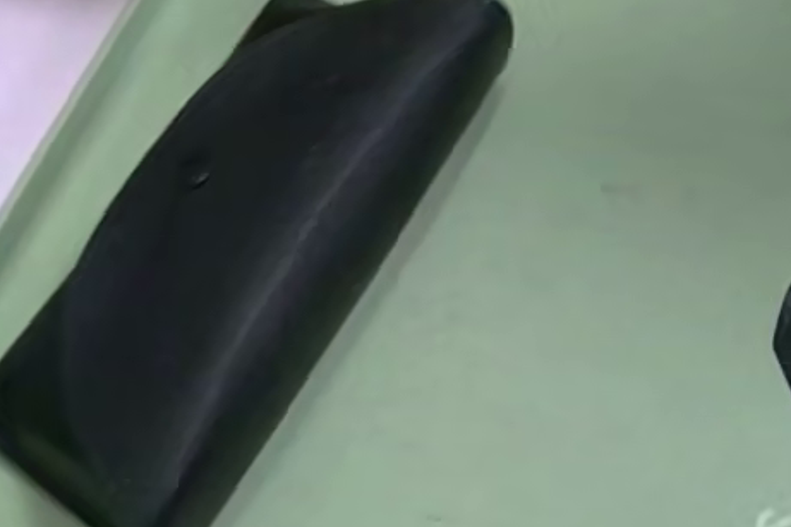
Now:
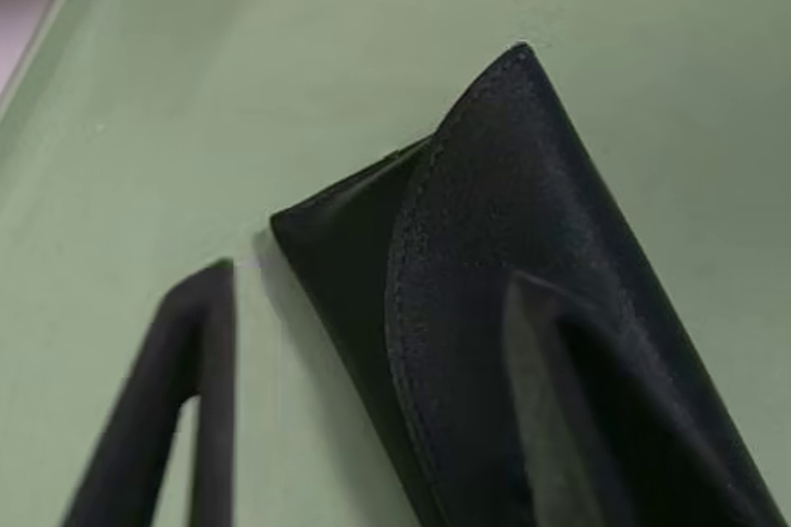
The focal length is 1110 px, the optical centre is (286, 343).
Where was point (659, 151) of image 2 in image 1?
[652, 105]
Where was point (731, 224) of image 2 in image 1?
[714, 163]
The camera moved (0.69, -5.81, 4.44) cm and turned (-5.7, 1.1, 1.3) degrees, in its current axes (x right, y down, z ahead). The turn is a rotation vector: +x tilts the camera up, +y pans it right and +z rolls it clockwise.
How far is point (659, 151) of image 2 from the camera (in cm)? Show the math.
Match in image 1: (652, 105)
Lens distortion: small
Corrected for the turn = (652, 105) rotated by (5.7, -1.1, -1.3) degrees = (631, -20)
Shift in y = -20 - 151 = -171 px
Pixels from centre = -20 - 343 = -363 px
Depth = (focal length · move down - pixels from centre · move ahead) / shift = (1110 · (-5.81) - (-363) · 4.44) / (-171) = (-6449.1 - (-1611.72)) / (-171) = -4837.38 / (-171) = 28.3 cm
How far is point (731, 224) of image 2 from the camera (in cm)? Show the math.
Match in image 1: (714, 163)
Lens distortion: small
Corrected for the turn = (714, 163) rotated by (5.7, -1.1, -1.3) degrees = (693, 40)
Shift in y = 40 - 224 = -184 px
Pixels from centre = 40 - 343 = -303 px
Depth = (focal length · move down - pixels from centre · move ahead) / shift = (1110 · (-5.81) - (-303) · 4.44) / (-184) = (-6449.1 - (-1345.32)) / (-184) = -5103.78 / (-184) = 27.7 cm
